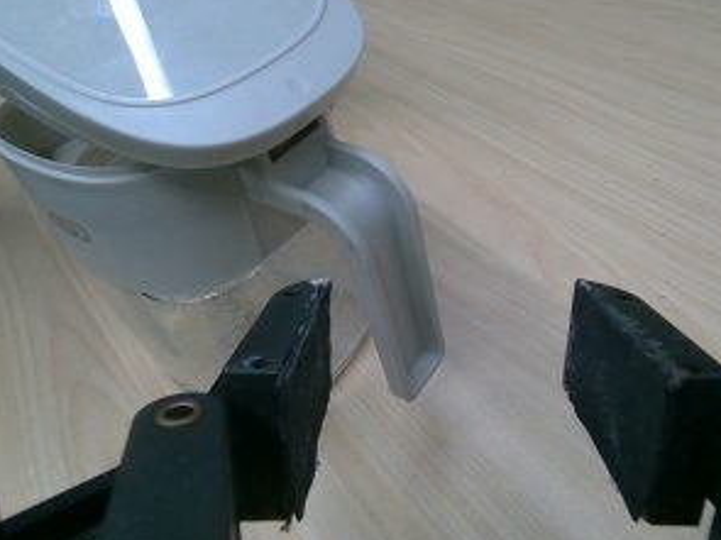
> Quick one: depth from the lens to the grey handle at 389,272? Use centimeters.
Estimated at 13.0 cm.
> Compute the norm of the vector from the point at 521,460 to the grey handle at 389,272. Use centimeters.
Somewhere around 7.7 cm.
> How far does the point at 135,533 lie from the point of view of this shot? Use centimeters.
Estimated at 5.0 cm.
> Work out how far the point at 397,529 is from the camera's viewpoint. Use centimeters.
Around 15.1 cm.
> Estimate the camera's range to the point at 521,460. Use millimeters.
Looks like 159 mm.
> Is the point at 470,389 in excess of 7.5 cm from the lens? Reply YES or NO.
YES
